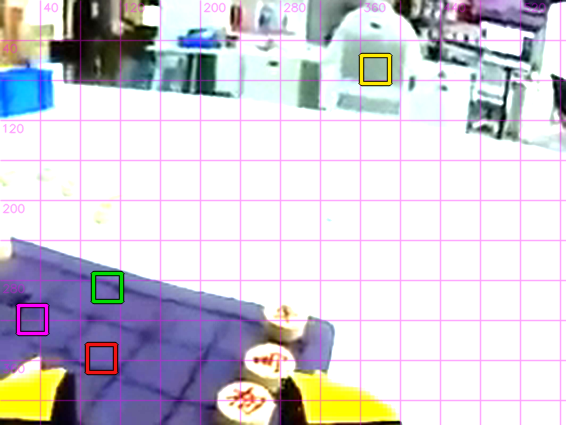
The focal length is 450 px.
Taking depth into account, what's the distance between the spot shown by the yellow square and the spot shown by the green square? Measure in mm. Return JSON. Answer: {"result_mm": 2513}
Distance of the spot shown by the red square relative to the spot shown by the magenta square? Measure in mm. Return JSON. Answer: {"result_mm": 57}
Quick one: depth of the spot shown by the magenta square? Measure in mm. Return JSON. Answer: {"result_mm": 240}
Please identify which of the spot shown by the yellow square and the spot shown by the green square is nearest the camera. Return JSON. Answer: {"result": "spot shown by the green square"}
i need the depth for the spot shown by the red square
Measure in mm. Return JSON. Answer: {"result_mm": 225}
